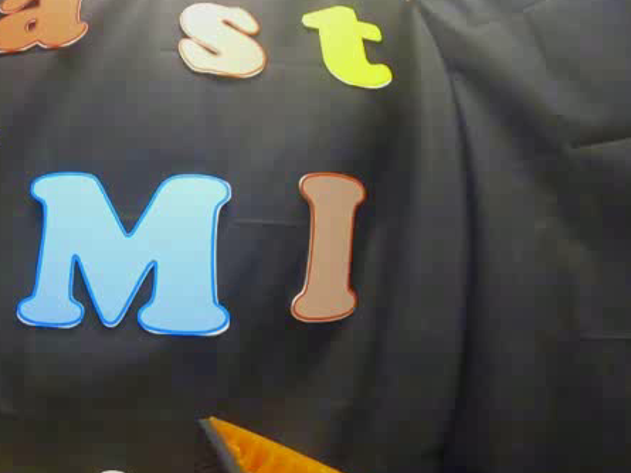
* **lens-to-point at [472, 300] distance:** 31.2 inches.
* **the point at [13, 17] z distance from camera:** 20.0 inches.
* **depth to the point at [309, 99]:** 27.2 inches.
